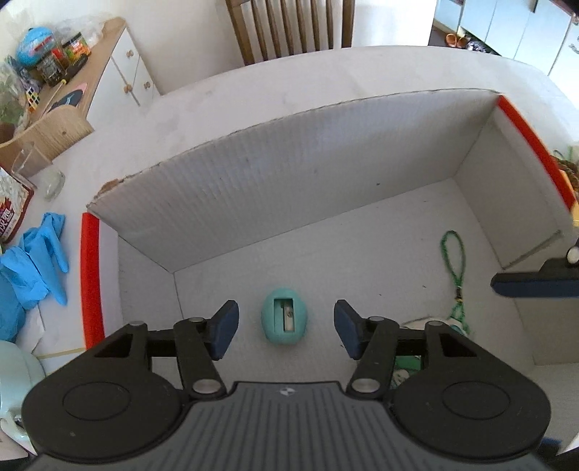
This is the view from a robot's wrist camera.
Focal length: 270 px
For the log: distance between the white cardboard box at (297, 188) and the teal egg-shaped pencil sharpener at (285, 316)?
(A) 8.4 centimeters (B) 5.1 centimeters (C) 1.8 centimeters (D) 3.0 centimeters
A
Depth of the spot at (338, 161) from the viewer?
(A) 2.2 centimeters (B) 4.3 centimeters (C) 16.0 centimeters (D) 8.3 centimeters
C
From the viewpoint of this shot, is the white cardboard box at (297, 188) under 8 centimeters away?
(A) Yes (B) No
B
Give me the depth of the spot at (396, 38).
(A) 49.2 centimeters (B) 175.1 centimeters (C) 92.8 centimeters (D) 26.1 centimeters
C
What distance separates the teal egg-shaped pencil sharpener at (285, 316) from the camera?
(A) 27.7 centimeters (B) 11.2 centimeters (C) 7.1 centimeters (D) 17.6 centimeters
D
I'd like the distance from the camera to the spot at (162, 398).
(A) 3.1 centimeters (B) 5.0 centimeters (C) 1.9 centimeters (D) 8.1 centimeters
B
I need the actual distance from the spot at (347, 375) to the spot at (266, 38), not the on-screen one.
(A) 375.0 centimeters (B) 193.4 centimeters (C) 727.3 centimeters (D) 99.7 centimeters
D
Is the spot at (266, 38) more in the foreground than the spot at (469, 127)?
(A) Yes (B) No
B
